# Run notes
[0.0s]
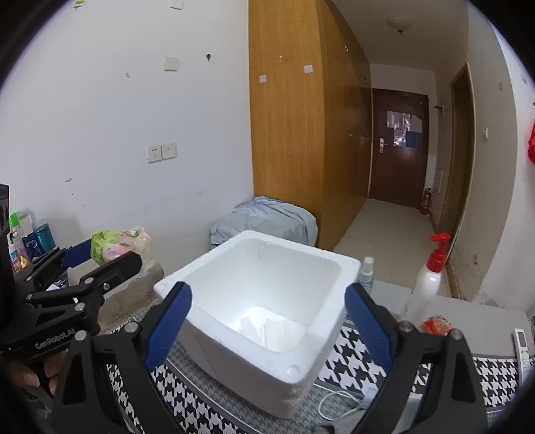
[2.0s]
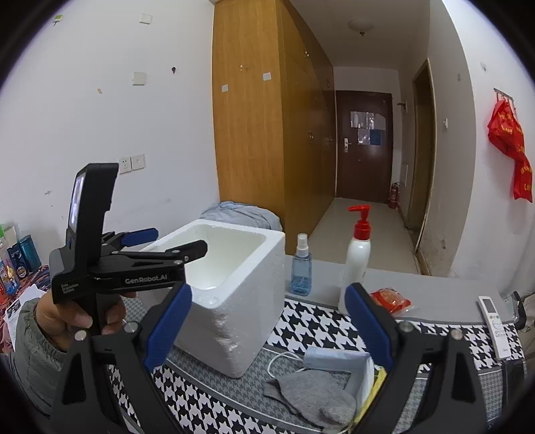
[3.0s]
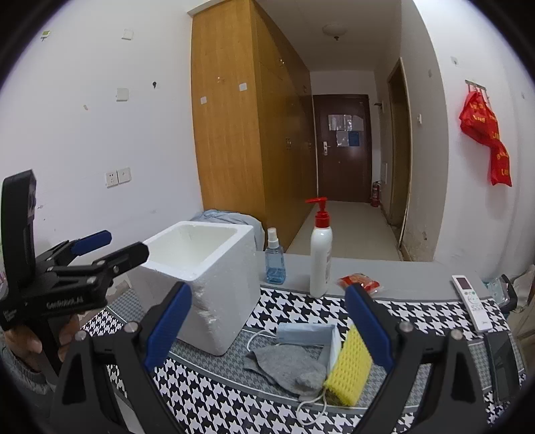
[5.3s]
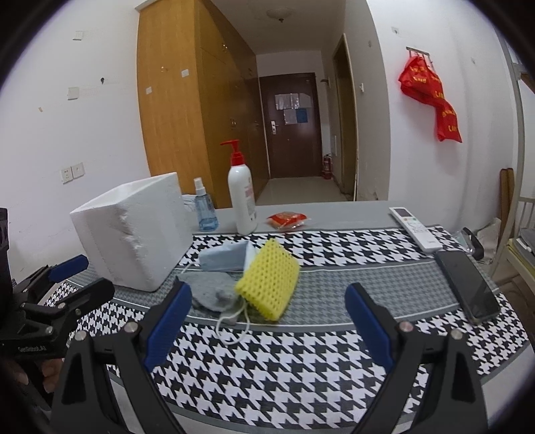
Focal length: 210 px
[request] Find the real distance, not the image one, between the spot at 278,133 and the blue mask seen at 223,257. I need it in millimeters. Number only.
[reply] 3721
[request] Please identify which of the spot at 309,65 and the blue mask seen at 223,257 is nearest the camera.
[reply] blue mask seen at 223,257
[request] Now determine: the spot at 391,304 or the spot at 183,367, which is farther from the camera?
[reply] spot at 391,304
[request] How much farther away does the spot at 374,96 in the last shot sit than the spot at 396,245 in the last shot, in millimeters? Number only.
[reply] 793
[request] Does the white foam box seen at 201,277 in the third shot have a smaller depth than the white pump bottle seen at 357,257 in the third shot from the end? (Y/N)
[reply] Y
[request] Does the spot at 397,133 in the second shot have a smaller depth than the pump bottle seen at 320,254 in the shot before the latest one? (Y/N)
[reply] N
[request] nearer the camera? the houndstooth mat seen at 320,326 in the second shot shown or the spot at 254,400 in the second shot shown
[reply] spot at 254,400 in the second shot shown
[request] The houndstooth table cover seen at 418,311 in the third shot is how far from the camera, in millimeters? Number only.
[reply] 299
